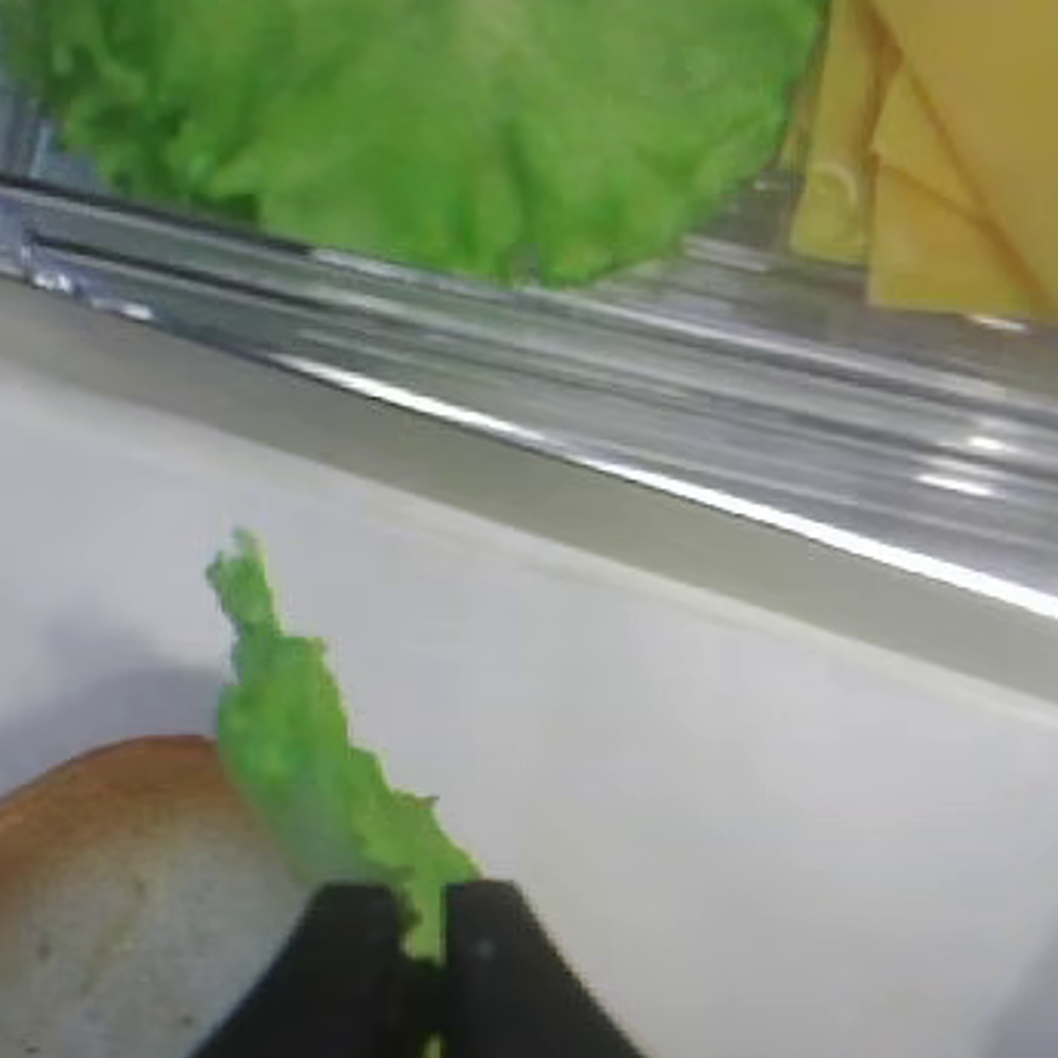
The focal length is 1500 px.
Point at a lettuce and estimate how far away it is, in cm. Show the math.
Location: (493, 136)
Endpoints: (63, 139), (779, 139)
Size in pixels = 779 - 63 = 716 px
True size ≈ 9.6 cm
Distance = focal length * true size / size in pixels = 1500 * 9.6 / 716 = 20.1 cm
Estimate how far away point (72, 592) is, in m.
0.239
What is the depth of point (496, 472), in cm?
22.5
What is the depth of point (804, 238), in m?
0.204
